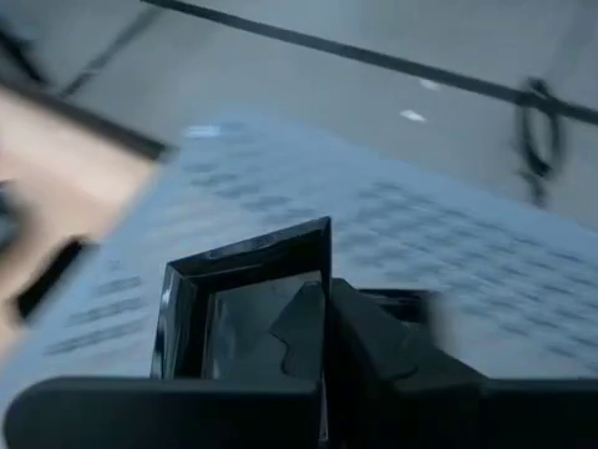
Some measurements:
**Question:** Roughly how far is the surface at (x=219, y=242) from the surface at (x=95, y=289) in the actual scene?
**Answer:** approximately 6.5 cm

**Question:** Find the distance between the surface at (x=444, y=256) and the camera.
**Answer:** approximately 18.1 cm

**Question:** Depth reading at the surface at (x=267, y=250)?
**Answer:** approximately 11.4 cm

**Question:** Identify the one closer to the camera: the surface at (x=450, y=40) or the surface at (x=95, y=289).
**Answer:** the surface at (x=95, y=289)

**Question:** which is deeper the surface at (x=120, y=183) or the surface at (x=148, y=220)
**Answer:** the surface at (x=120, y=183)

